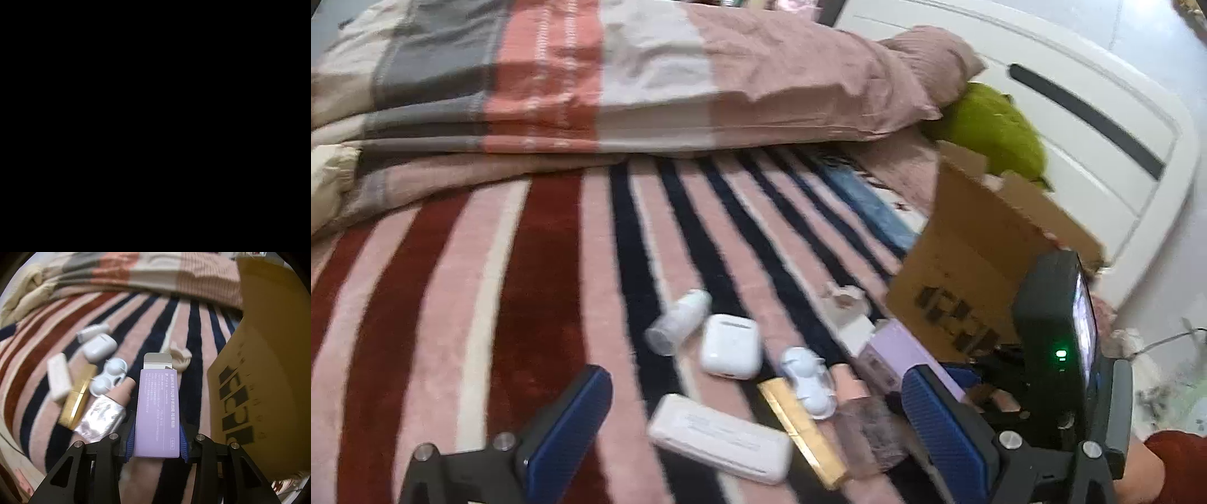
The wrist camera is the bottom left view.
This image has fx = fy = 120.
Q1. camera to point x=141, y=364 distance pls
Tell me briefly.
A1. The picture puts point x=141, y=364 at a depth of 17.4 centimeters.

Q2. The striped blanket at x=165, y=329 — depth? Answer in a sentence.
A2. The camera sees the striped blanket at x=165, y=329 at a depth of 22.7 centimeters.

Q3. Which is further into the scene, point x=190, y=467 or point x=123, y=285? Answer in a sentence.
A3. Between point x=190, y=467 and point x=123, y=285, the greater distance from the camera belongs to point x=123, y=285.

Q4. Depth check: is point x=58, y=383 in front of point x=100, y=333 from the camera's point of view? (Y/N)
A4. Y.

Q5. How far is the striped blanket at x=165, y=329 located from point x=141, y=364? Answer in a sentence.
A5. Going straight from the striped blanket at x=165, y=329 to point x=141, y=364 covers 10.7 centimeters.

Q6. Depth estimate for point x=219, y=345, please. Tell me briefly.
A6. Point x=219, y=345 lies at roughly 23.2 centimeters from the camera.

